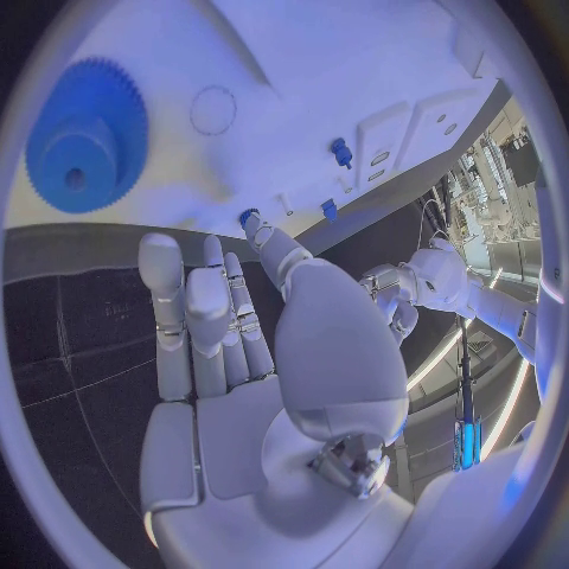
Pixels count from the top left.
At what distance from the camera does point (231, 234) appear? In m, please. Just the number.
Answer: 0.18
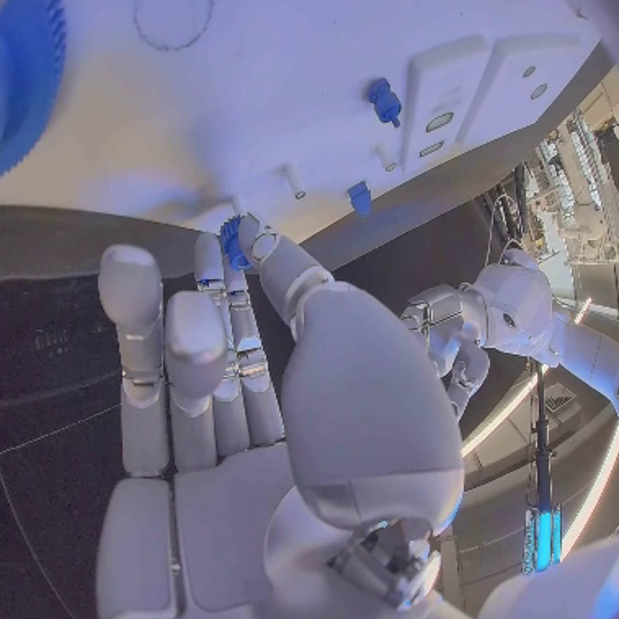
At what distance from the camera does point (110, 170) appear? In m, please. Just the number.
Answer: 0.06
